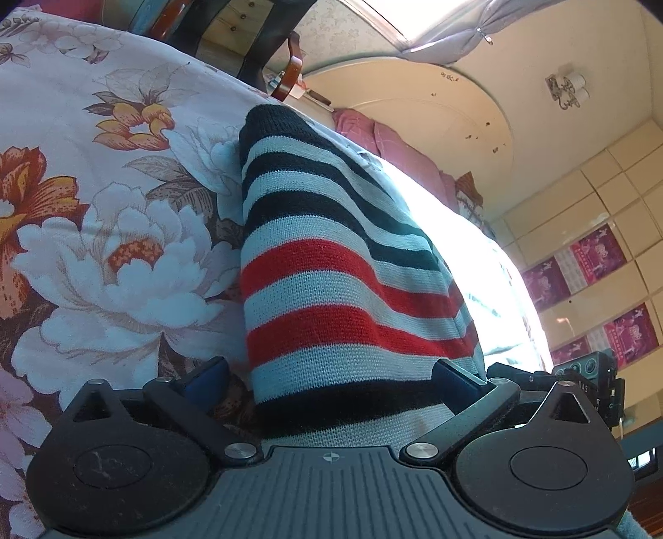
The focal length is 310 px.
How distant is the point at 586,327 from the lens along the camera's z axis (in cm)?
195.4

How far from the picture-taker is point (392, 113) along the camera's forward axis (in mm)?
1522

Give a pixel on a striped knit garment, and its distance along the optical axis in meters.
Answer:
(332, 265), 0.148 meters

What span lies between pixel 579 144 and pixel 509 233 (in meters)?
1.098

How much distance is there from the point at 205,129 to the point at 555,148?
2.618m

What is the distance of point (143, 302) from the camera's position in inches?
5.16

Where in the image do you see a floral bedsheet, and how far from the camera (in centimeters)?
(104, 232), 12.6 centimeters

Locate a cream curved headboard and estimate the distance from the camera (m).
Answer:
(435,112), 1.525 m

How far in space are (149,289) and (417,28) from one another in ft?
5.539

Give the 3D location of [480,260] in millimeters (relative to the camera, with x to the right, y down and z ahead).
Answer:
(285, -51, 551)

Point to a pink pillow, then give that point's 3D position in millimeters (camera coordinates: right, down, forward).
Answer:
[394, 141], at (344, -820, 1593)

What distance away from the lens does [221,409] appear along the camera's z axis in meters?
0.138

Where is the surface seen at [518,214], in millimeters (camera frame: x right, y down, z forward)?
(1708, -669, 2441)

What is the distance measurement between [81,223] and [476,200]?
2.459m

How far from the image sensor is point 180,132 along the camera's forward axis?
187mm

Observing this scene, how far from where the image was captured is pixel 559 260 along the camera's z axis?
2186 mm

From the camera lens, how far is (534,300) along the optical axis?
2.337m

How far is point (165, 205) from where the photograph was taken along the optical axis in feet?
0.524

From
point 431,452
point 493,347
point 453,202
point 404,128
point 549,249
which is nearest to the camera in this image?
point 431,452

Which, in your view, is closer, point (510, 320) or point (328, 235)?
point (328, 235)

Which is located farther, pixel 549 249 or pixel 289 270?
pixel 549 249
